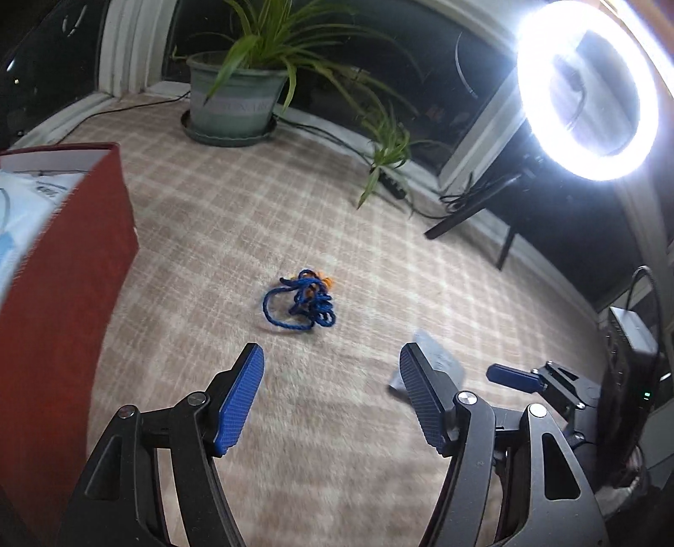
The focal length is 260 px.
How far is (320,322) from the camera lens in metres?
0.19

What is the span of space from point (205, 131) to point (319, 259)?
24.0 centimetres

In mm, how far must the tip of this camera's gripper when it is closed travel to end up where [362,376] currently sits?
78

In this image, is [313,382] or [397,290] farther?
[397,290]

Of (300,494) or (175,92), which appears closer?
(300,494)

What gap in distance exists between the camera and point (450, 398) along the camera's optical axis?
74 mm

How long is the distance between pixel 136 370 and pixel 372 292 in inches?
8.34

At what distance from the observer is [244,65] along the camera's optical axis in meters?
0.24

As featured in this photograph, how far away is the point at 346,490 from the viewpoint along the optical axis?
135 mm

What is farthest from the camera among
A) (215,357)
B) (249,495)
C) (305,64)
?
(305,64)

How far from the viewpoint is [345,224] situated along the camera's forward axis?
289 millimetres

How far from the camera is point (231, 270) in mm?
203

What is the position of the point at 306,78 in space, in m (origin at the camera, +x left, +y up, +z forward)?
(0.045, 0.349, 0.348)

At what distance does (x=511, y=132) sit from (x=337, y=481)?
1.628 feet

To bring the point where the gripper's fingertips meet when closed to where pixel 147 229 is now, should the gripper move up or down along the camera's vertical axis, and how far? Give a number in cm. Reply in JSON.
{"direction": "up", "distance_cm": 8.0}

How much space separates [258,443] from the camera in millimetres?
138

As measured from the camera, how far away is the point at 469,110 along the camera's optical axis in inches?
12.95

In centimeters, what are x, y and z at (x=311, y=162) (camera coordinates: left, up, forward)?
(3.0, 16.8, 34.4)

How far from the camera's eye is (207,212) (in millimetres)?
226

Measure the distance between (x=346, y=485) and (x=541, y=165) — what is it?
1.364 feet

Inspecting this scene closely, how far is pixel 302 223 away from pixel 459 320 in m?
0.21

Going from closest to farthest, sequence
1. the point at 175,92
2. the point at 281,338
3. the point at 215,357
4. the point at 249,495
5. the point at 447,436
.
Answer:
the point at 447,436
the point at 249,495
the point at 215,357
the point at 281,338
the point at 175,92

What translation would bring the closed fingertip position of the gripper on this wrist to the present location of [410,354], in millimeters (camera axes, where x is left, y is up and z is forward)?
(-33, 3, -28)

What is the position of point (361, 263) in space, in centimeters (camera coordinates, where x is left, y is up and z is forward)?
(-2.9, 1.7, 26.3)

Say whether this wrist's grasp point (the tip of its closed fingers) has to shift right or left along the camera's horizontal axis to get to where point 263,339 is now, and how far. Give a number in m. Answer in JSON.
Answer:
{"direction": "left", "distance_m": 0.050}

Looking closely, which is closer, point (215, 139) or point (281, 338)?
point (281, 338)

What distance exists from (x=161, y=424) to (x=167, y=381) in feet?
0.31
